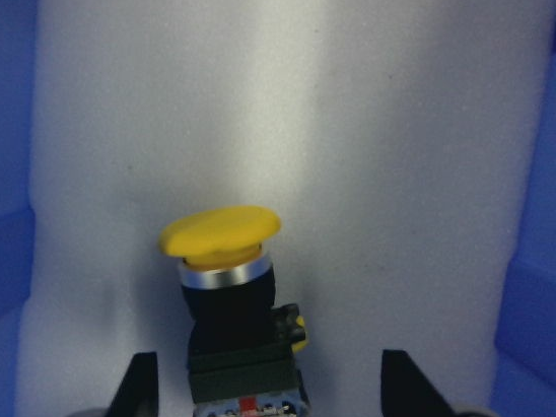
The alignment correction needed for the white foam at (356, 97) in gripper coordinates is 3 centimeters to the right and 9 centimeters up.
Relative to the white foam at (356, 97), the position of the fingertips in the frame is lower.
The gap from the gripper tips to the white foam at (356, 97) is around 10 centimeters.
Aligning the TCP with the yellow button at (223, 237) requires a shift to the left.
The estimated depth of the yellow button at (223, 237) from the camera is 14 centimeters.
